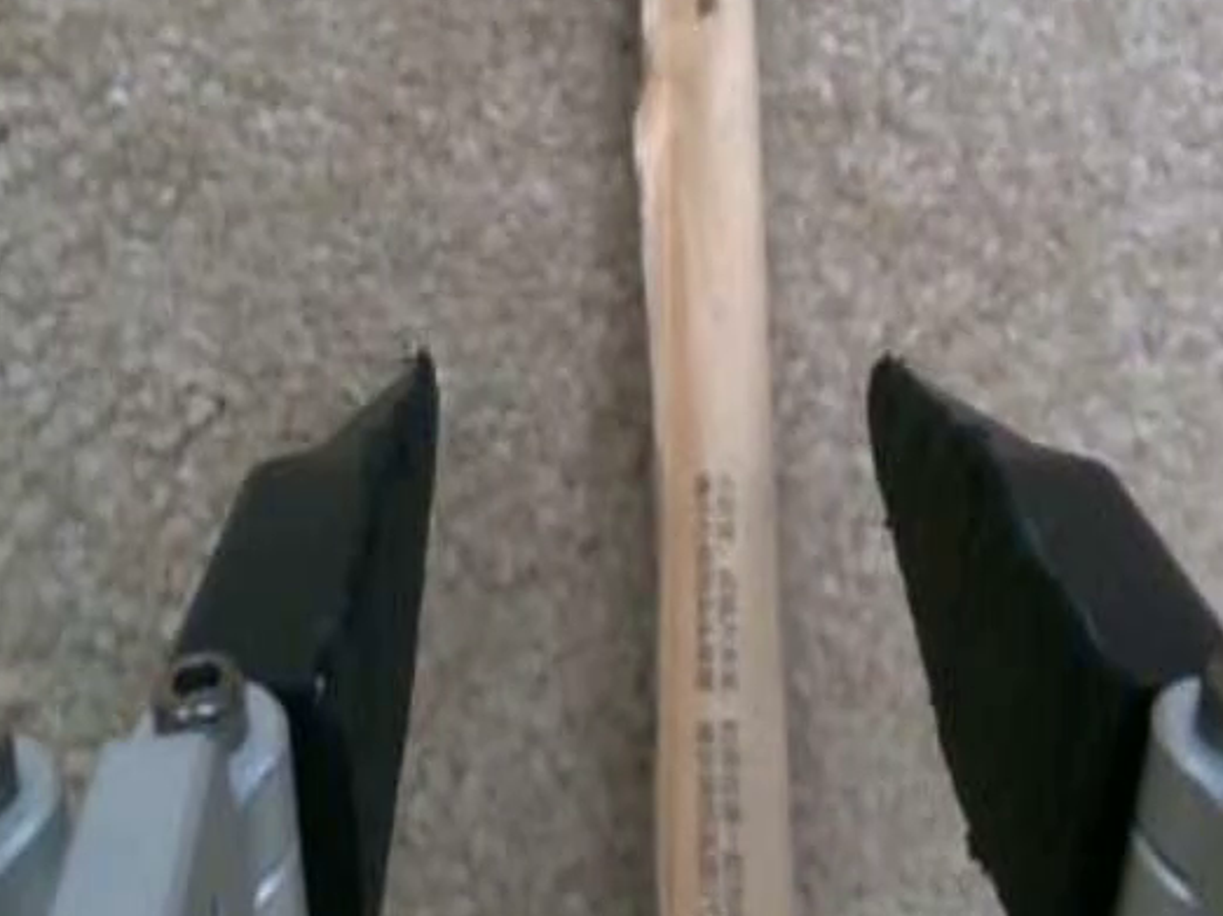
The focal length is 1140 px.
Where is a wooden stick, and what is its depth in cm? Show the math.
Pixel: (722, 727)
Opposite edges: (655, 410), (770, 406)
Span in the image = sqrt((770 - 655)^2 + (410 - 406)^2) = 115 px
Physical span ≈ 1.4 cm
Distance = focal length * physical span / span in the image = 1140 * 1.4 / 115 = 13.9 cm
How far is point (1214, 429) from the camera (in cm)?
17.2
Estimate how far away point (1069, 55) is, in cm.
18.7
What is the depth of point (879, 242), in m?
0.166
